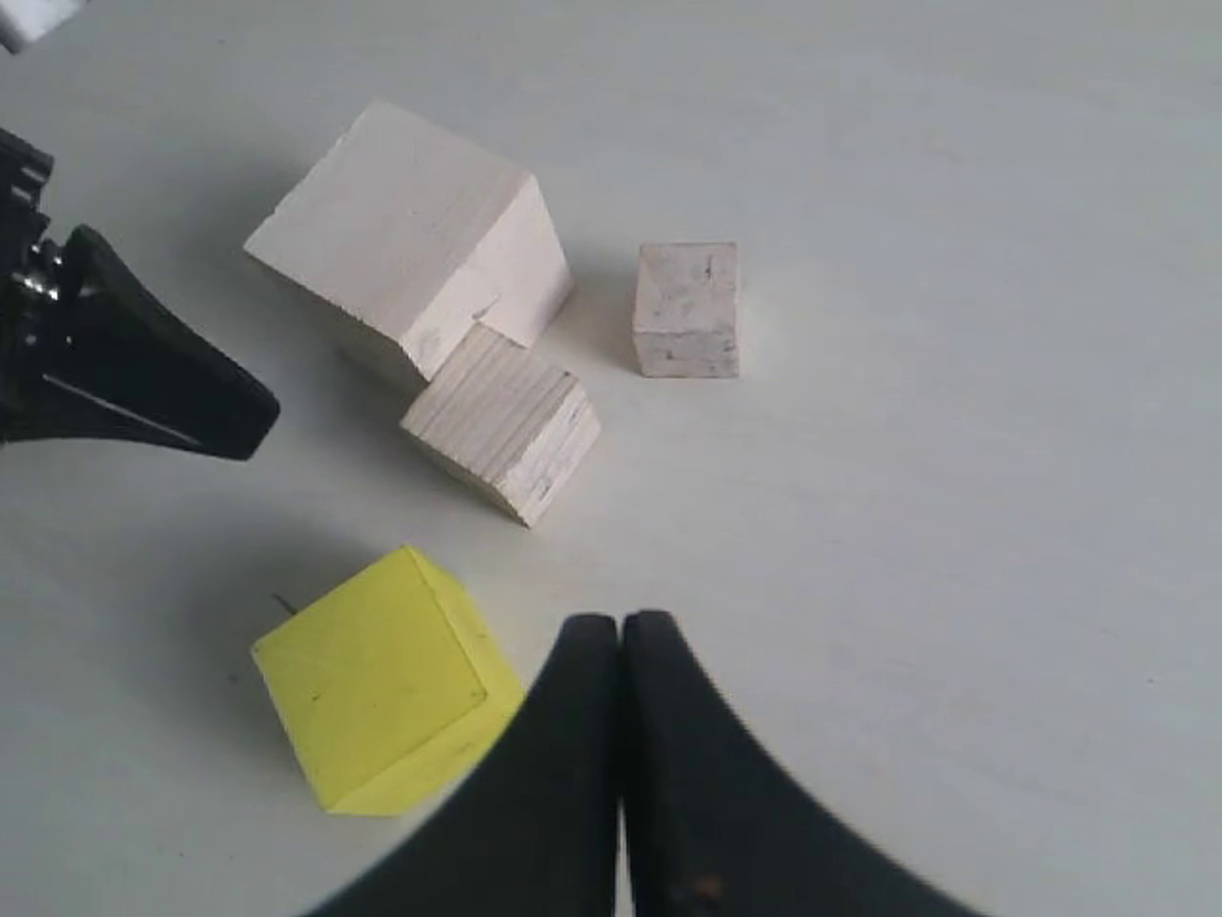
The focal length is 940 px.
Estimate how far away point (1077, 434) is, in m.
0.350
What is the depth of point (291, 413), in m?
0.414
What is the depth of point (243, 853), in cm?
34.5
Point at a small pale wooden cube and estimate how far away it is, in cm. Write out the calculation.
Location: (684, 319)
Opposite edges: (685, 243), (685, 377)
Size in pixels = 377 - 243 = 134 px
Real size ≈ 5.3 cm
Depth = focal length · real size / size in pixels = 940 · 5.3 / 134 = 37.2 cm
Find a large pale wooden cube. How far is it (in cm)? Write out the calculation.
Location: (422, 237)
Opposite edges: (325, 158), (529, 345)
Size in pixels = √((529 - 325)² + (345 - 158)²) = 277 px
Real size ≈ 10.7 cm
Depth = focal length · real size / size in pixels = 940 · 10.7 / 277 = 36.3 cm
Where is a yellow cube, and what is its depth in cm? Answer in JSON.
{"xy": [392, 686], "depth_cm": 29.6}
